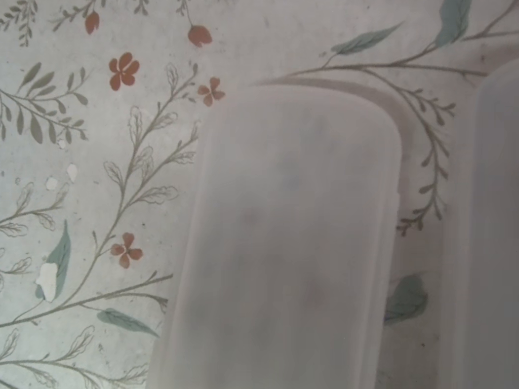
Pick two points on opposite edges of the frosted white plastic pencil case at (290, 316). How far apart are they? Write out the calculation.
Physical span ≈ 8.3 cm
Edges: (174, 300), (382, 330)
Span in the image = √((382 − 174)² + (330 − 300)²) = 210 px
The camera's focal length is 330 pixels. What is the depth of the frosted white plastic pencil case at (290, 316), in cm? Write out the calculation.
Distance from the camera = focal length × physical span / span in the image = 330 × 8.3 / 210 = 13.0 cm
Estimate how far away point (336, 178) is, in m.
0.134
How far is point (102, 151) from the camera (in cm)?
15.6
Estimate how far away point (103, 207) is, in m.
0.153
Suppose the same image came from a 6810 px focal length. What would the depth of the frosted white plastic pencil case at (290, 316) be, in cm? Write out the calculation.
Distance from the camera = focal length × physical span / span in the image = 6810 × 8.3 / 210 = 269.2 cm
